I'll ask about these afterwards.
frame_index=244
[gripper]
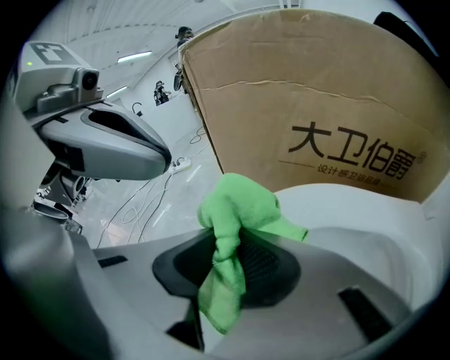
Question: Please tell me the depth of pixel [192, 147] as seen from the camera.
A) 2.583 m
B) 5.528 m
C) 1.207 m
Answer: C

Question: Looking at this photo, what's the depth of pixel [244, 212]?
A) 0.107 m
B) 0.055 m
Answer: A

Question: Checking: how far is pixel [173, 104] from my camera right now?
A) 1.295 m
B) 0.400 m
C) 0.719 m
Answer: A

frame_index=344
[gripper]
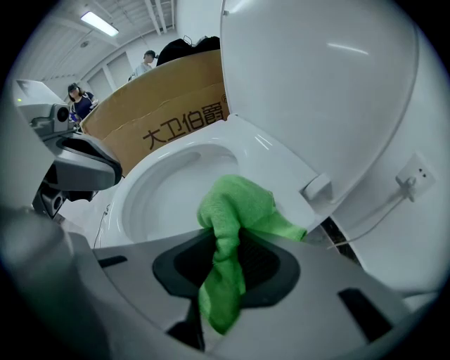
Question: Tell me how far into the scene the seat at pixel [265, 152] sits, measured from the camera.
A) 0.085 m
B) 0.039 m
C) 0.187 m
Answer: C

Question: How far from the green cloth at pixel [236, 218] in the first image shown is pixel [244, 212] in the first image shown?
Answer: 0.011 m

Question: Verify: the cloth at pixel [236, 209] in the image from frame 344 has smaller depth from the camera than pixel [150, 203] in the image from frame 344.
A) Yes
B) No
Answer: A

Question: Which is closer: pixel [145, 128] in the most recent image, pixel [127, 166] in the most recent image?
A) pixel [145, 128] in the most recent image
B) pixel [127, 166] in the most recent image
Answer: A

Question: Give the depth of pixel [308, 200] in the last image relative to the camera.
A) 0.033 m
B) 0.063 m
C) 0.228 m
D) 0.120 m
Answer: D

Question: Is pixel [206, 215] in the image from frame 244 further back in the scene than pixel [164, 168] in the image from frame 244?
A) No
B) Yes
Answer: B

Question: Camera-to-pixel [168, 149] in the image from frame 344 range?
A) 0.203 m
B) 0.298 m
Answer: B

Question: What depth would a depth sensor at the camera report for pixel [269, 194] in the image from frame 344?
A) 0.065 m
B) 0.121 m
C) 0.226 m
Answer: B

